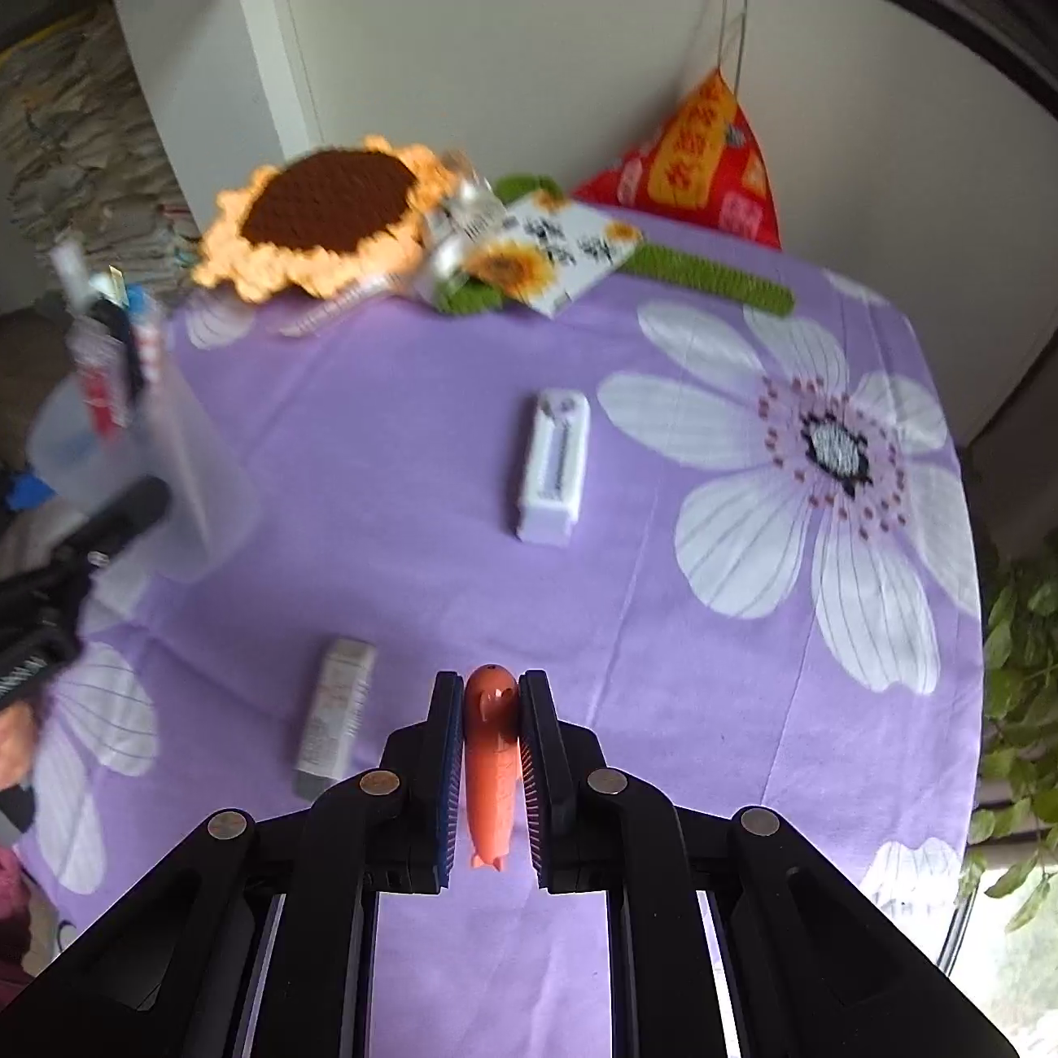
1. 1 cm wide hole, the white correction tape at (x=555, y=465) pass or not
no
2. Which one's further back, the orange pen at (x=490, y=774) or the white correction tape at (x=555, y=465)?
the white correction tape
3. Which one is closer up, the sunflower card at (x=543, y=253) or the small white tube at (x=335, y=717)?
the small white tube
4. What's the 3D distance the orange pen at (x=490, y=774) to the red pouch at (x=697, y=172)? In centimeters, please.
47.9 cm
